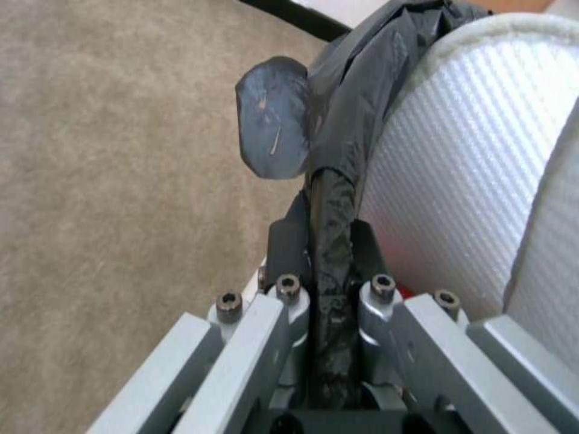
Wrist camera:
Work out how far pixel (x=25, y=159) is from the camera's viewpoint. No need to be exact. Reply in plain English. From the viewpoint of this photo, pixel (x=25, y=159) is 432 millimeters away.
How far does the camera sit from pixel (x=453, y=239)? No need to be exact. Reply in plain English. The camera sees pixel (x=453, y=239) at a depth of 149 millimeters.
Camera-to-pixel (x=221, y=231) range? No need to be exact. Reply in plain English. In this image, the depth of pixel (x=221, y=231) is roughly 524 millimeters.
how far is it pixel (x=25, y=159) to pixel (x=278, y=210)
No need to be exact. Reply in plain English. Straight-line distance, pixel (x=25, y=159) to pixel (x=278, y=210): 408 millimeters.
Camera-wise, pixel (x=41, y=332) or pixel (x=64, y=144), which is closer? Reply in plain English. When pixel (x=41, y=332) and pixel (x=64, y=144) are compared by distance to the camera, the closer is pixel (x=41, y=332).
